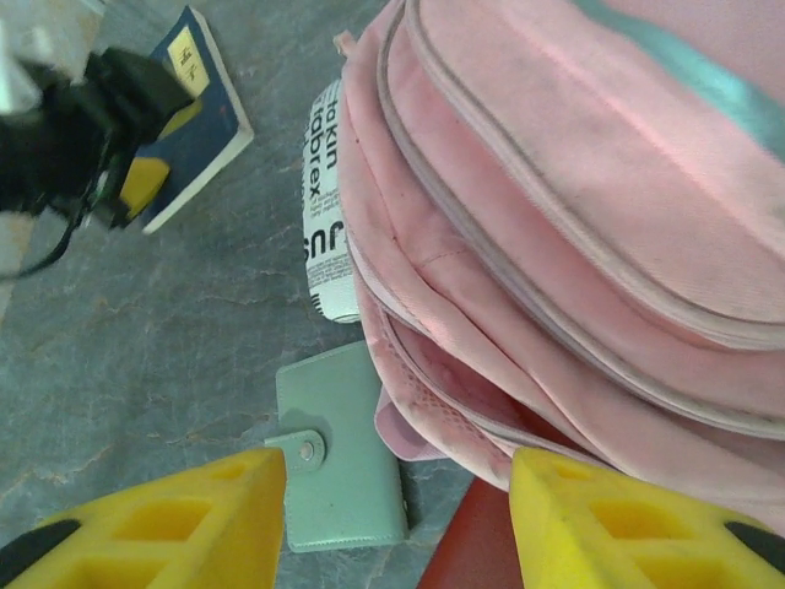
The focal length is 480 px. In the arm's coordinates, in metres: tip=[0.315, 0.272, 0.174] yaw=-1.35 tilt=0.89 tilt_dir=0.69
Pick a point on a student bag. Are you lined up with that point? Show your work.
Student bag: pixel (589, 184)
Spot straight below the gripper: (563, 456)
Gap right in the image ~ 0.036 m
Gap up in the image ~ 0.085 m
Image right, in the arm's axes = (cos(yaw), sin(yaw)) = (cos(-1.35), sin(-1.35)) = (0.219, -0.976)
Image up, in the arm's axes = (-sin(yaw), cos(yaw)) = (0.976, 0.219)
Move = gap right * image right + gap up * image up = 0.036 * (0.219, -0.976) + 0.085 * (0.976, 0.219) = (0.091, -0.017) m
Target = tip + move = (0.315, 0.272) + (0.091, -0.017) = (0.406, 0.255) m
Length of the move = sqrt(0.091**2 + (-0.017)**2) = 0.093 m
Lined up (within 0.02 m)? 0.093 >= 0.02, so no
